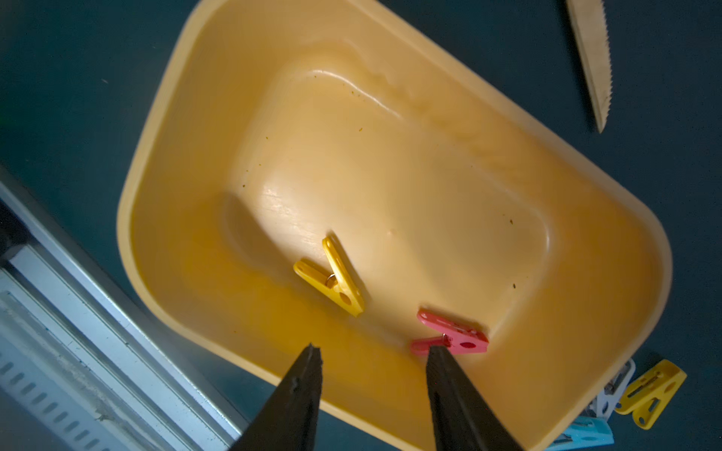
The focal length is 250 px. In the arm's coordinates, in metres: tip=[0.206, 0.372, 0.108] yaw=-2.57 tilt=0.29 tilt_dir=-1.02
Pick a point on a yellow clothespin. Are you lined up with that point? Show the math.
Yellow clothespin: pixel (336, 277)
Where the gripper would land: (370, 271)
Gap right in the picture ≈ -0.024 m
Gap up in the picture ≈ -0.001 m
Picture right, in the arm's axes = (cos(yaw), sin(yaw)) = (cos(-2.57), sin(-2.57)) = (-0.841, -0.541)
Picture up, in the arm's axes = (-sin(yaw), cos(yaw)) = (0.541, -0.841)
Move = gap right · picture right + gap up · picture up = -0.024 · (-0.841, -0.541) + (-0.001) · (0.541, -0.841) = (0.020, 0.014) m
Goal = tip + move = (0.206, 0.372) + (0.020, 0.014) = (0.226, 0.386) m
Length of the move = √(0.020² + 0.014²) = 0.024 m
Lined up (within 0.02 m)? 0.024 ≥ 0.02, so no
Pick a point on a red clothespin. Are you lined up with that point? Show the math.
Red clothespin: pixel (452, 337)
Where the gripper would land: (370, 271)
Gap right in the picture ≈ 0.062 m
Gap up in the picture ≈ -0.046 m
Picture right, in the arm's axes = (cos(yaw), sin(yaw)) = (cos(-2.57), sin(-2.57)) = (-0.841, -0.541)
Picture up, in the arm's axes = (-sin(yaw), cos(yaw)) = (0.541, -0.841)
Move = gap right · picture right + gap up · picture up = 0.062 · (-0.841, -0.541) + (-0.046) · (0.541, -0.841) = (-0.077, 0.005) m
Goal = tip + move = (0.206, 0.372) + (-0.077, 0.005) = (0.129, 0.377) m
Length of the move = √((-0.077)² + 0.005²) = 0.077 m
Lined up (within 0.02 m)? 0.077 ≥ 0.02, so no
